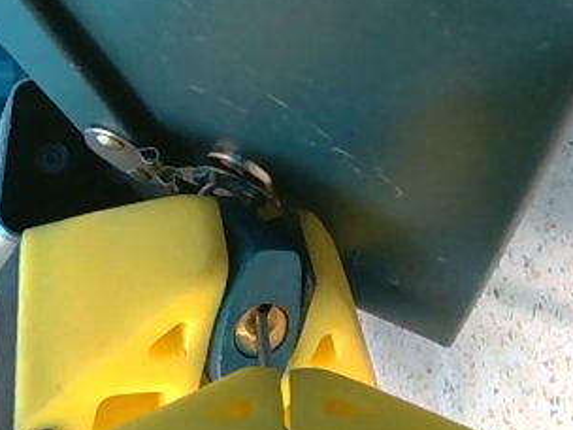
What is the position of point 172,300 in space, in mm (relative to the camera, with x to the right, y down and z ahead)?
(-16, 12, 106)

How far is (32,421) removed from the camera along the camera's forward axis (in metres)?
0.107

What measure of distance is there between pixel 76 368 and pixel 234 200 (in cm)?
3.3

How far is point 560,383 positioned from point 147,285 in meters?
0.195

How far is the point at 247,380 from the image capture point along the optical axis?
0.087 metres

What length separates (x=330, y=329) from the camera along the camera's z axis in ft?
0.387

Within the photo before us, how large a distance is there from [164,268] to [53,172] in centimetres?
8.7

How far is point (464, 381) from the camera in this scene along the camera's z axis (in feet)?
1.080

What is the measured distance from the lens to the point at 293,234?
0.111m

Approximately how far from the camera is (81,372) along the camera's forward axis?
0.349ft

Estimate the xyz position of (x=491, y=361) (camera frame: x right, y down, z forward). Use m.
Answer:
(0.082, 0.058, 0.305)

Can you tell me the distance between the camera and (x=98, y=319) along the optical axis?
109 millimetres

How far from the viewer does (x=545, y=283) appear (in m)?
0.261

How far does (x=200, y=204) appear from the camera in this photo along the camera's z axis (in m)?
0.112

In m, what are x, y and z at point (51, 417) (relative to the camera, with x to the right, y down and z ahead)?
(-0.033, 0.028, 0.107)
